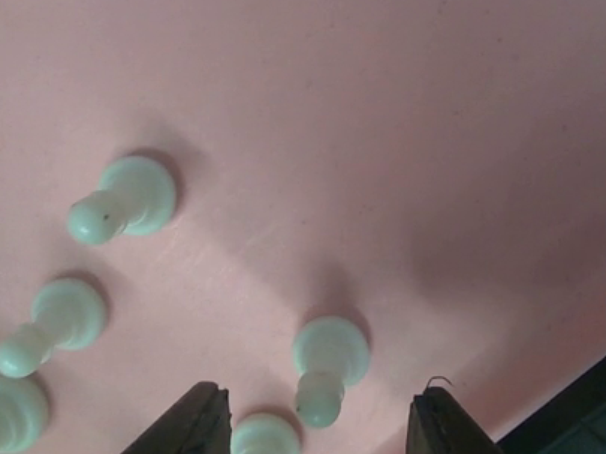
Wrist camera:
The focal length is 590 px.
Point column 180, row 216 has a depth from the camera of 11.9 cm.
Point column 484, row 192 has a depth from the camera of 10.7 cm.
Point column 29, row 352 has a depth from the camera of 11.1 cm.
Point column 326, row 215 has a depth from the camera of 11.4 cm.
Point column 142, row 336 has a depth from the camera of 12.9 cm.
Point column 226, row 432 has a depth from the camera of 9.3 cm.
